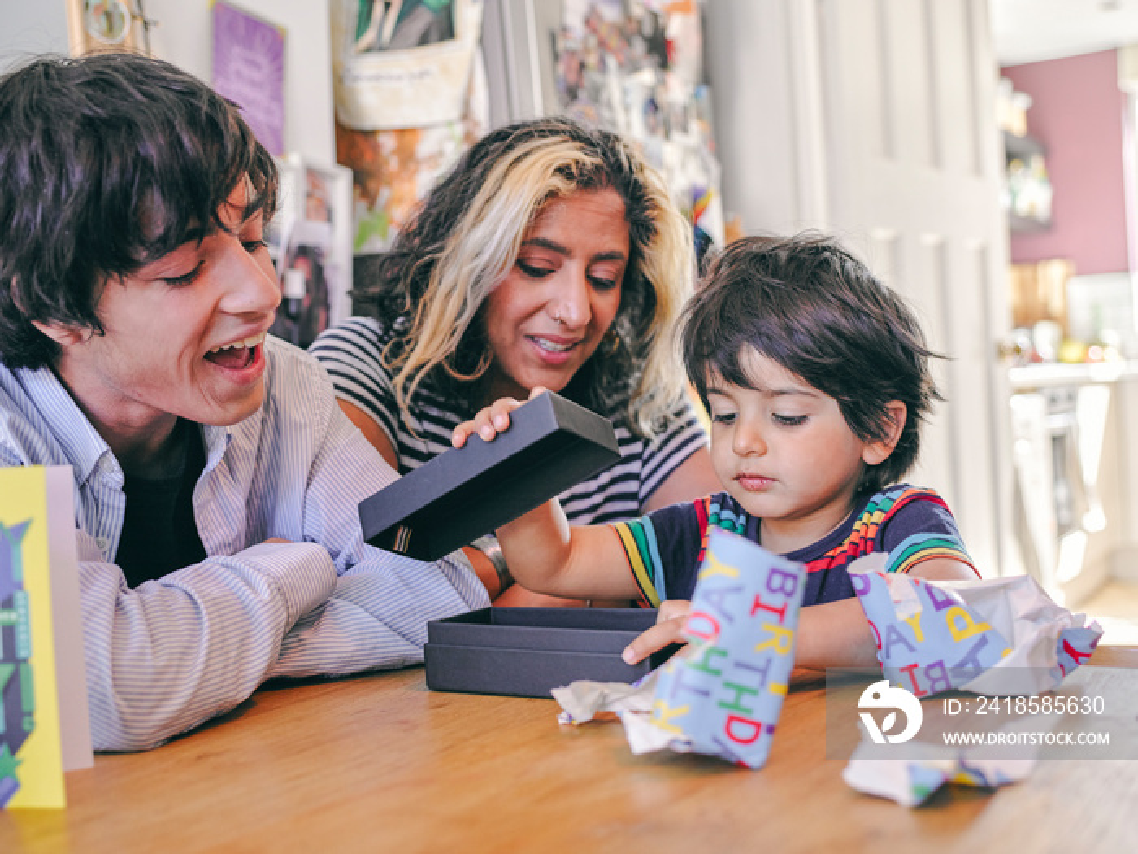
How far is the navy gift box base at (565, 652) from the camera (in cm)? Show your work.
Opposite edges: (423, 646), (677, 649)
Physical size: about 20.1 cm
Size in the image = sqrt((677 - 423)^2 + (649 - 646)^2) = 254 px
Focal length: about 1060 px
Distance from the camera = focal length * physical size / size in the image = 1060 * 20.1 / 254 = 83.9 cm
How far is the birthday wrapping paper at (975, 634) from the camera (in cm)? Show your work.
Opposite edges: (856, 594), (1101, 629)
Physical size: about 17.8 cm
Size in the image = sqrt((1101 - 856)^2 + (629 - 594)^2) = 247 px
Distance from the camera = focal length * physical size / size in the image = 1060 * 17.8 / 247 = 76.4 cm
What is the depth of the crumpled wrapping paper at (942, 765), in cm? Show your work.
Opposite edges: (843, 771), (1027, 775)
Physical size: about 9.9 cm
Size in the image = sqrt((1027 - 843)^2 + (775 - 771)^2) = 184 px
Distance from the camera = focal length * physical size / size in the image = 1060 * 9.9 / 184 = 57.0 cm
